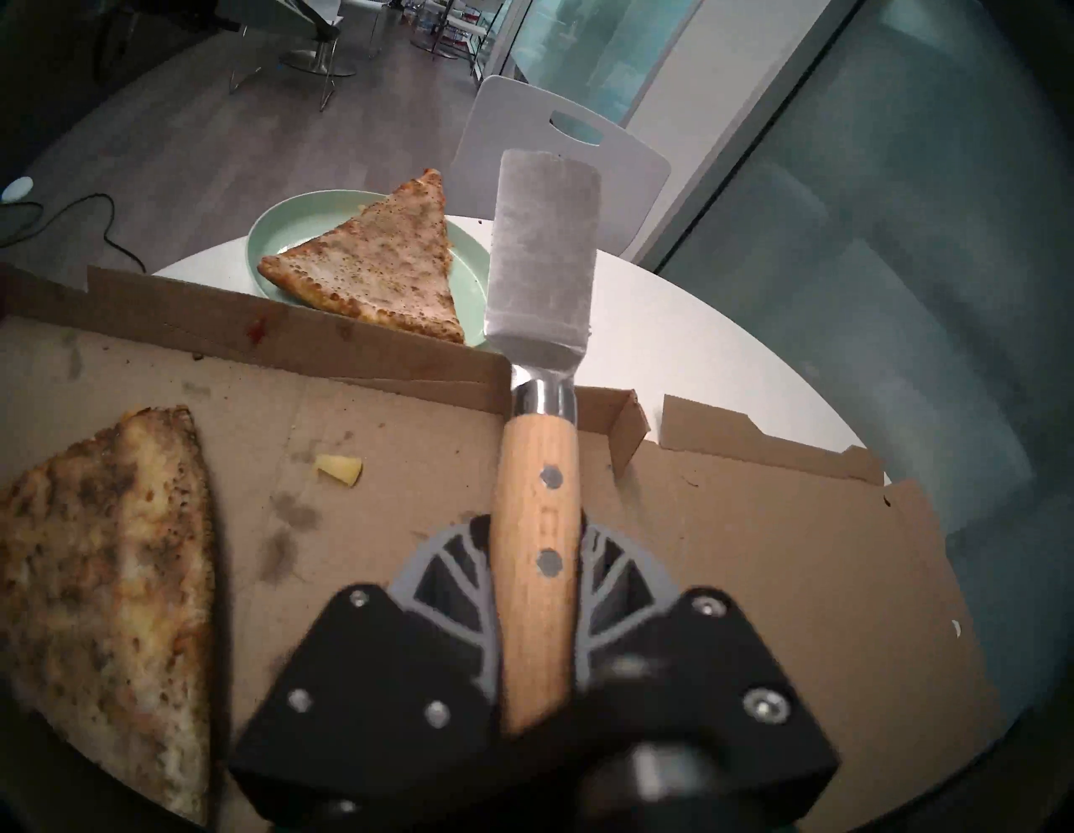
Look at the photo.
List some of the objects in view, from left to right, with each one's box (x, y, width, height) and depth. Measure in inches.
1. cardboard pizza box: [0, 267, 1003, 564], 8.0 in
2. light green plate: [246, 190, 244, 156], 10.9 in
3. pizza slice: [258, 169, 206, 174], 11.2 in
4. white chair: [445, 76, 225, 179], 29.1 in

